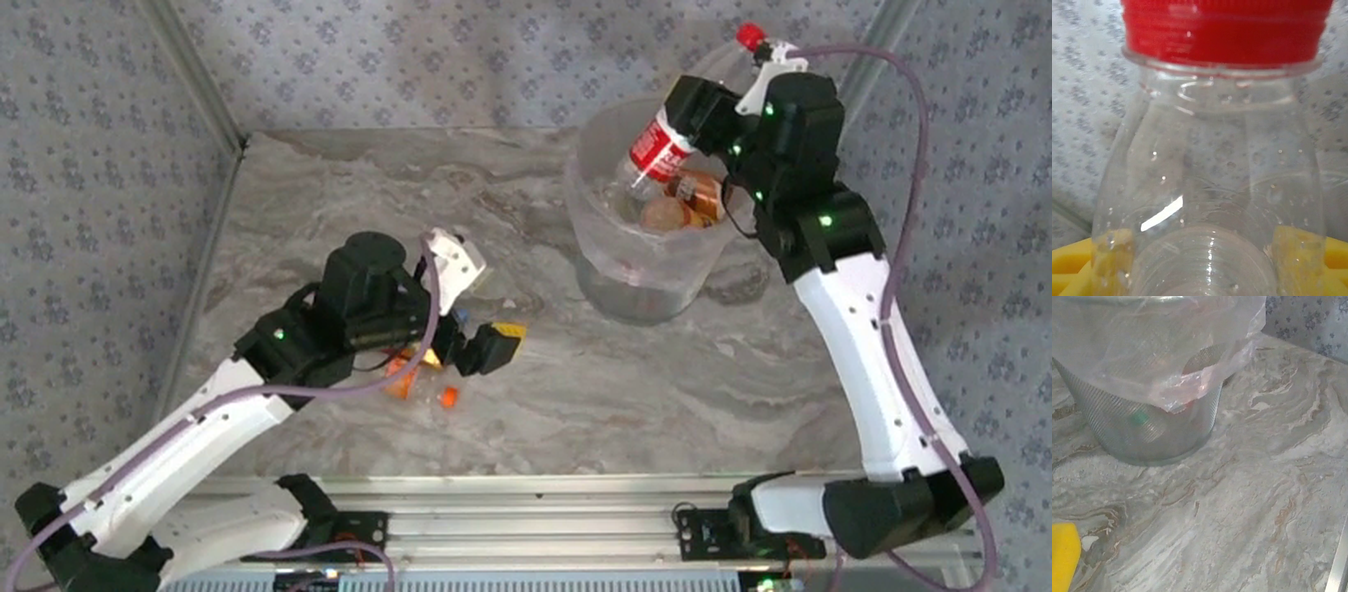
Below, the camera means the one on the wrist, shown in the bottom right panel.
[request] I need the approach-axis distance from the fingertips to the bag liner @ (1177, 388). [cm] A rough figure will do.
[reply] 20 cm.
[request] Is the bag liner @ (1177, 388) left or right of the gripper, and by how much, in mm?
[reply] 40 mm left.
